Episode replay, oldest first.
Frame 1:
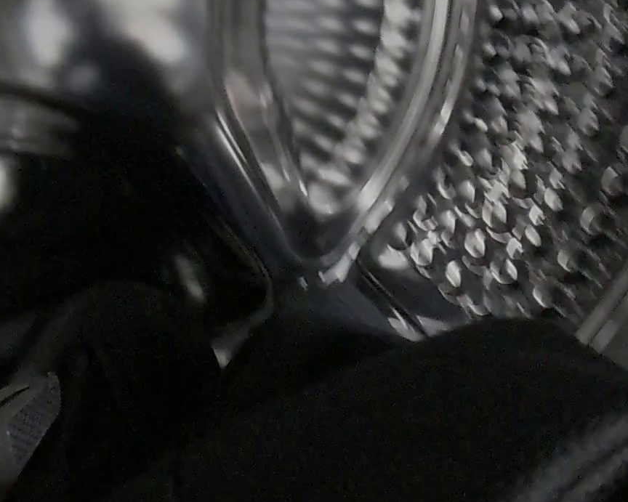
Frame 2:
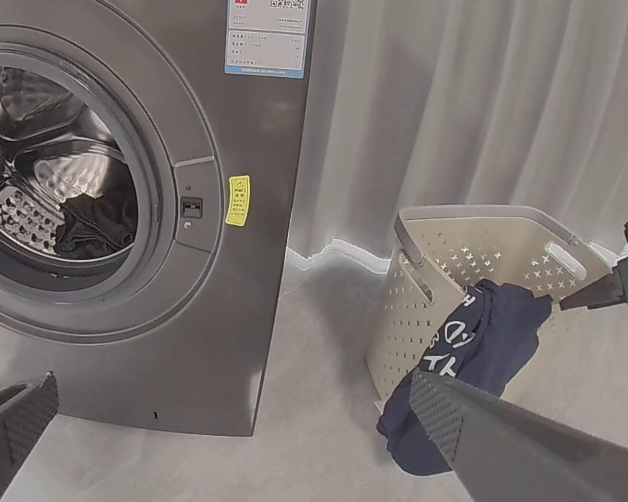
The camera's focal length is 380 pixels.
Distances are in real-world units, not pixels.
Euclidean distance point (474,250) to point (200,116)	67 cm
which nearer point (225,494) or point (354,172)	point (225,494)
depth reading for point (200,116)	31 cm
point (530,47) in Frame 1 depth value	22 cm
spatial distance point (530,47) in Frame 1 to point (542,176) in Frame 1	9 cm
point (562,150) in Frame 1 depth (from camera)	23 cm
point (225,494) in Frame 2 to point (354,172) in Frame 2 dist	82 cm
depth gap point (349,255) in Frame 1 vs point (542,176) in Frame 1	9 cm
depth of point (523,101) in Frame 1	24 cm
